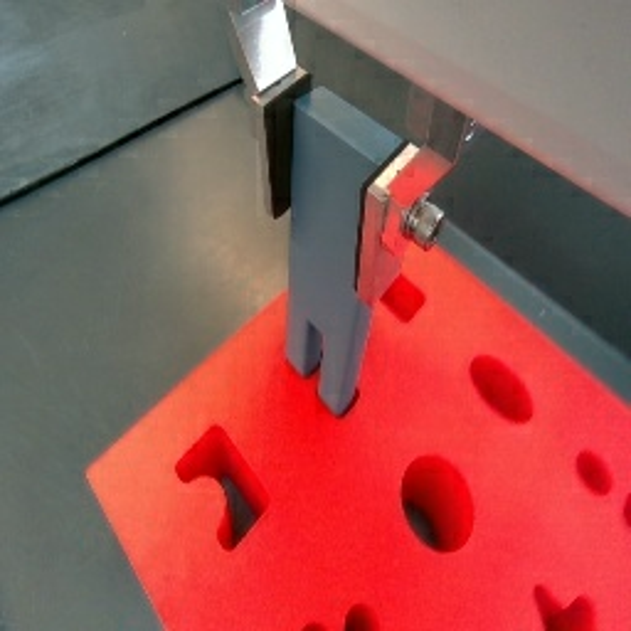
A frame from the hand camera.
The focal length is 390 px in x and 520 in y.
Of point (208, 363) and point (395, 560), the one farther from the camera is point (208, 363).
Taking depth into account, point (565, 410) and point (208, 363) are 19.8 cm apart.
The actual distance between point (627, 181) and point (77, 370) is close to 28.6 cm.
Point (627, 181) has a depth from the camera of 6.0 cm.
